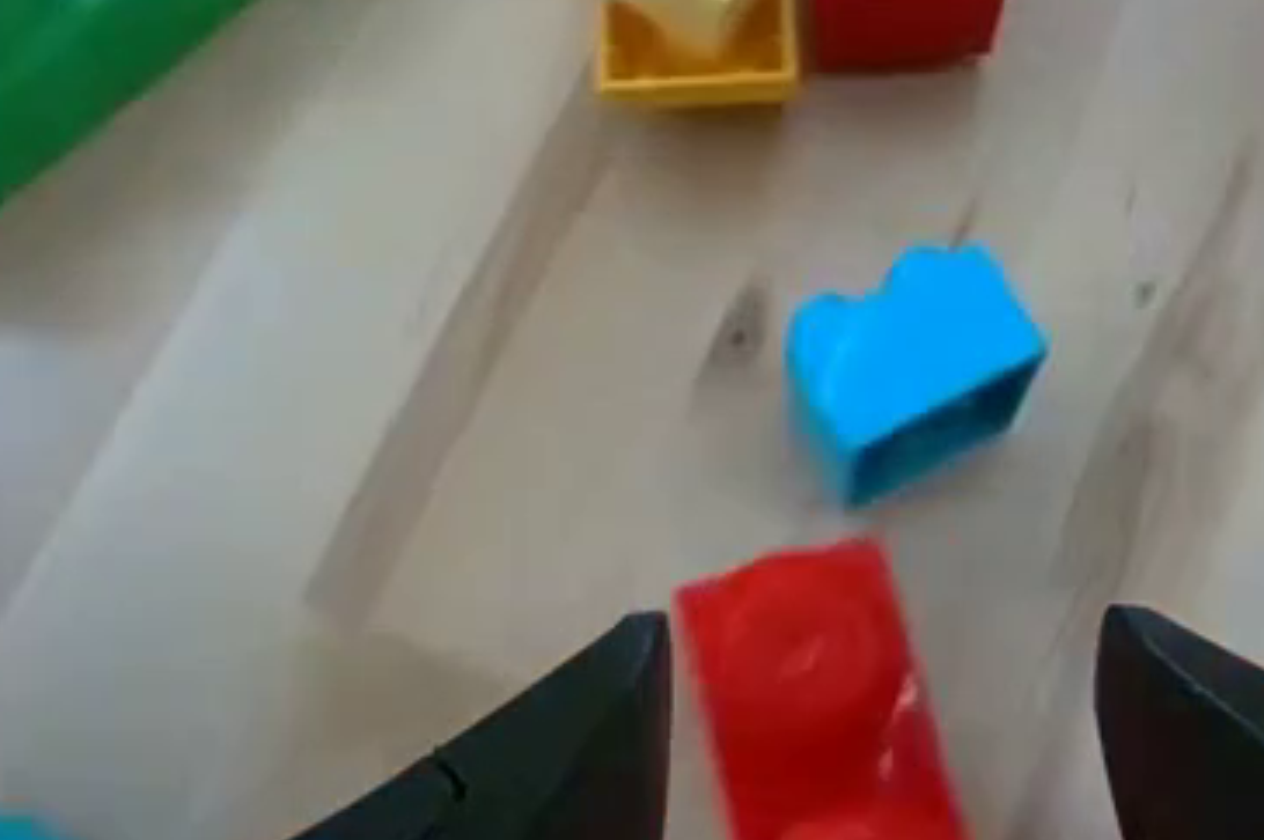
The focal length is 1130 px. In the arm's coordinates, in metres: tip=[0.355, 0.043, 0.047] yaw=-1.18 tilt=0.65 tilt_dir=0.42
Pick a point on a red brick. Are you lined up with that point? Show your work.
Red brick: pixel (835, 796)
Where the gripper would land, going straight down: (882, 683)
Gap right in the picture: about -0.005 m
Gap up in the picture: about -0.013 m
Picture right, in the arm's axes = (cos(yaw), sin(yaw)) = (cos(-1.18), sin(-1.18)) = (0.381, -0.925)
Picture up, in the arm's axes = (-sin(yaw), cos(yaw)) = (0.925, 0.381)
Move = gap right * picture right + gap up * picture up = -0.005 * (0.381, -0.925) + (-0.013) * (0.925, 0.381) = (-0.014, 0.000) m
Goal = tip + move = (0.355, 0.043) + (-0.014, 0.000) = (0.341, 0.043) m
Distance to move = sqrt((-0.014)^2 + 0.000^2) = 0.014 m
Lined up (within 0.02 m)? 0.014 < 0.02, so yes
